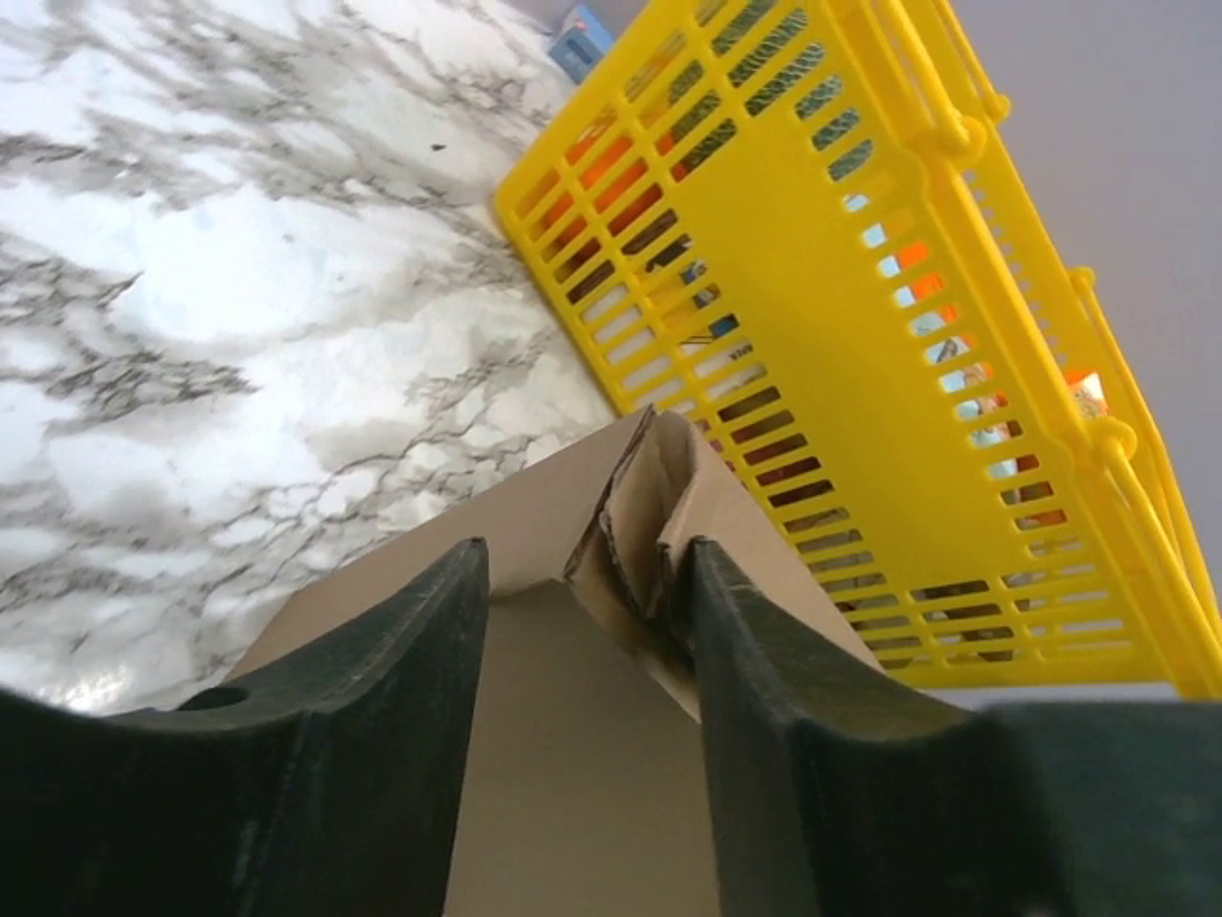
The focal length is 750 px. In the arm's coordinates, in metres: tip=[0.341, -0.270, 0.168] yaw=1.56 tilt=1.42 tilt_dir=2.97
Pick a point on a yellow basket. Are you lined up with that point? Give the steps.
Yellow basket: at (774, 220)
Where the gripper would land, going straight down: (583, 562)
Error right in the image ≈ 0.146 m
Error up in the image ≈ 0.217 m
Image right, in the arm's axes = (cos(yaw), sin(yaw)) = (cos(1.56), sin(1.56)) = (0.011, 1.000)
Image up, in the arm's axes = (-sin(yaw), cos(yaw)) = (-1.000, 0.011)
Move = error right * image right + error up * image up = 0.146 * (0.011, 1.000) + 0.217 * (-1.000, 0.011) = (-0.215, 0.148) m
Target = tip + move = (0.341, -0.270) + (-0.215, 0.148) = (0.126, -0.122) m
Length of the move = sqrt((-0.215)^2 + 0.148^2) = 0.261 m
Lined up (within 0.02 m)? 0.261 >= 0.02, so no
